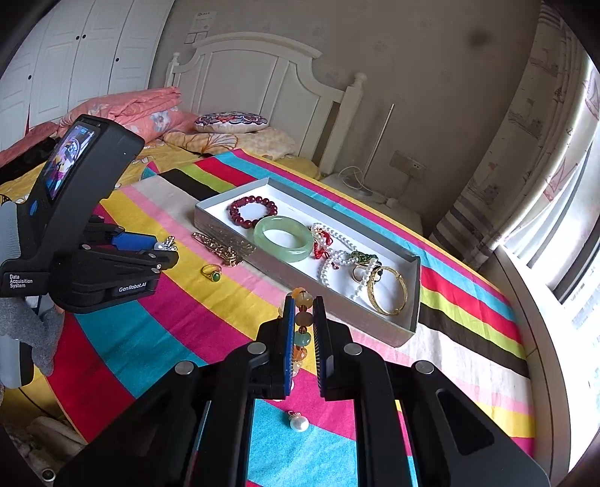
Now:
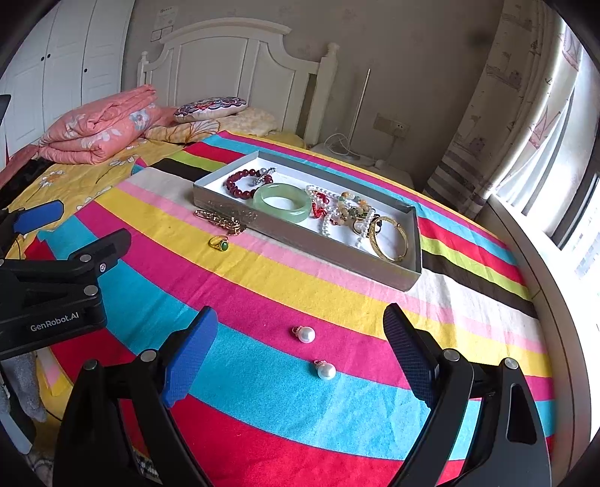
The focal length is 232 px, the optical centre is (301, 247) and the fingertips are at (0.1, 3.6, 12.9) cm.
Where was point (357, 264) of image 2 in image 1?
[351, 316]
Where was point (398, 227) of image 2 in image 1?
[400, 279]
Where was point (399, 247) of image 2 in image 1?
[397, 299]
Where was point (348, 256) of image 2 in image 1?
[343, 307]
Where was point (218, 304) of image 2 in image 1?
[201, 338]
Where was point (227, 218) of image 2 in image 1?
[224, 247]
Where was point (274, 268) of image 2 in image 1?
[264, 308]
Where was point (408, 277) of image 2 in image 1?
[402, 335]
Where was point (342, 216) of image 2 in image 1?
[343, 260]
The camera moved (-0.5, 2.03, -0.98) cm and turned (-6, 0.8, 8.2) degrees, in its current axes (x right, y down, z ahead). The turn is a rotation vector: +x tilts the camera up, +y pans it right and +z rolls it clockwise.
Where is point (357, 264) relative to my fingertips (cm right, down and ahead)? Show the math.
Same point in image 1: (351, 316)
Lens distortion: too large to triangulate
Depth ≈ 24.2 cm
Right of the camera ≈ 6.0 cm
Down from the camera ≈ 1.8 cm
From the fingertips = (right, down, depth) - fingertips = (6.0, 1.8, 24.2) - (0.1, 3.6, 12.9) = (5.9, -1.8, 11.3) cm
Would the fingertips close on that exact spot? no
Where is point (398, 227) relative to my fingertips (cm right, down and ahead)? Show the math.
Same point in image 1: (400, 279)
Lens distortion: too large to triangulate
Depth ≈ 29.3 cm
Right of the camera ≈ 13.1 cm
Down from the camera ≈ -2.7 cm
From the fingertips = (right, down, depth) - fingertips = (13.1, -2.7, 29.3) - (0.1, 3.6, 12.9) = (13.0, -6.3, 16.4) cm
Would the fingertips close on that exact spot? no
